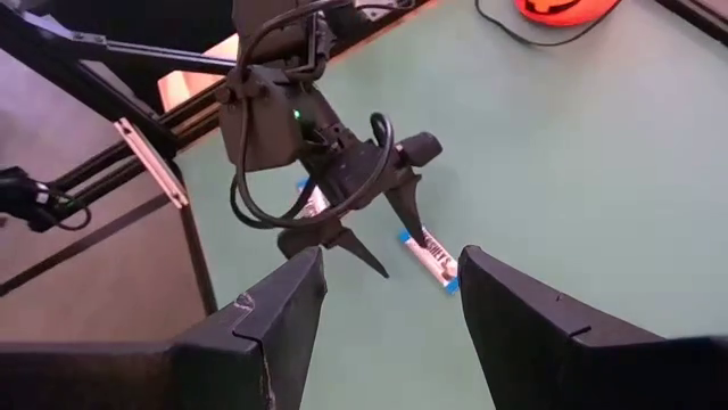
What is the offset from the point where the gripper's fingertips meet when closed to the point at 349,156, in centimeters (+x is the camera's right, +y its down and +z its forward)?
(-2.3, -6.3, 23.0)

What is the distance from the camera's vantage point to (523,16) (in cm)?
55.5

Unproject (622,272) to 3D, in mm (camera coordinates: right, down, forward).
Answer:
(279, 73, 393)

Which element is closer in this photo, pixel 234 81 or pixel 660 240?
pixel 234 81

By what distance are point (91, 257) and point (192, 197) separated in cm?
146.7

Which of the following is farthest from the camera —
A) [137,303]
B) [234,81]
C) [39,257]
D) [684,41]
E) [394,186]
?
[39,257]

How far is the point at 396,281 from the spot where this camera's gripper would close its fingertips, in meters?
0.353

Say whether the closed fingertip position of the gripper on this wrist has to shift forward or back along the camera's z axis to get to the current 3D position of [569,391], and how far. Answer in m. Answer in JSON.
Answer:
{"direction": "back", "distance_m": 0.049}

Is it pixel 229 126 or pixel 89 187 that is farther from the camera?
pixel 89 187

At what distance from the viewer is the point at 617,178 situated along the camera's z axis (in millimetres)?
432

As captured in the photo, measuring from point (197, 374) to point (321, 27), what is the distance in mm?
329

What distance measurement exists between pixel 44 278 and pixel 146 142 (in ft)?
5.431

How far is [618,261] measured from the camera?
39.8 centimetres

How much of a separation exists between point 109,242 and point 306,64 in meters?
1.780

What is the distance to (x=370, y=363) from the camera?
425mm

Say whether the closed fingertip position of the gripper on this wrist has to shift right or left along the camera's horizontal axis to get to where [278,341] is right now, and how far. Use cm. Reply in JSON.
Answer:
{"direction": "left", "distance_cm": 2.5}

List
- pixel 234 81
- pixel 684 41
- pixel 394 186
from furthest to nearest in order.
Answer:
pixel 684 41 → pixel 394 186 → pixel 234 81

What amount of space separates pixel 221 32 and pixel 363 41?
0.330 metres

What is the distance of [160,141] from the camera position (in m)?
0.612

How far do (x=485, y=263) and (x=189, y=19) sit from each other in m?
0.844

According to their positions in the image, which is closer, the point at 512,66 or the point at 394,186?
the point at 394,186

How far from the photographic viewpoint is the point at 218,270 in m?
0.527

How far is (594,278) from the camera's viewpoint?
0.398 m

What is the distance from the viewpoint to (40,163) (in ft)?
6.718

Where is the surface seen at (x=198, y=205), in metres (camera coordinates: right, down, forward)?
(-0.260, 0.001, 0.583)

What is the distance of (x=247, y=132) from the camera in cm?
27.8

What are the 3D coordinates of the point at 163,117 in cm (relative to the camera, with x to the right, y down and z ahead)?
(-35.8, -15.6, 65.8)
